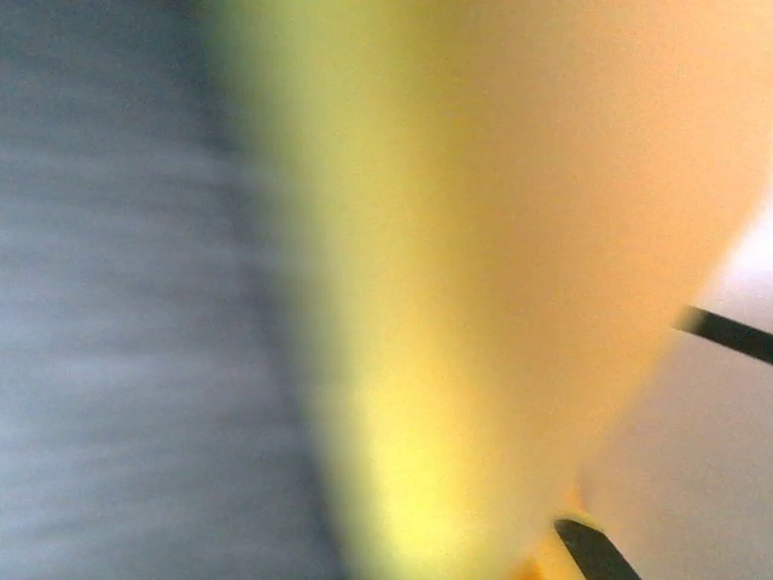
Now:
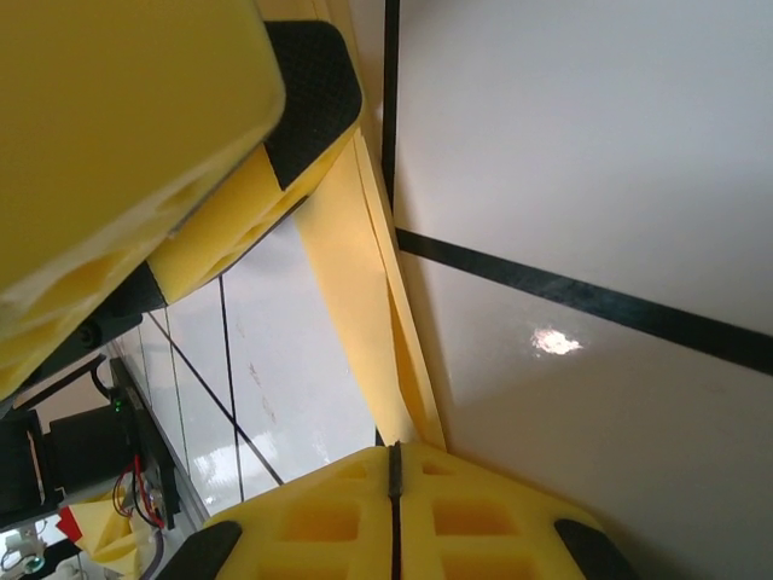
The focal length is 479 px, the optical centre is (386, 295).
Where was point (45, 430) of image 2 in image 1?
out of view
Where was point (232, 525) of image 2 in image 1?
on the gripper
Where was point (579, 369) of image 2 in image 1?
out of view
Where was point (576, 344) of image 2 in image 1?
out of view
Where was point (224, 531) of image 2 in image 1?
on the gripper
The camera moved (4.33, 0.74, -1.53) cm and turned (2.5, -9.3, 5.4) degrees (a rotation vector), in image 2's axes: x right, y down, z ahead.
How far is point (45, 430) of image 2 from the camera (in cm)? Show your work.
Same point in image 1: out of view, so can't triangulate
Depth ~ 44.7 cm
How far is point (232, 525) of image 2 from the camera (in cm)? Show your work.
Same point in image 1: it moves with the camera, so can't triangulate
Depth ~ 6.3 cm
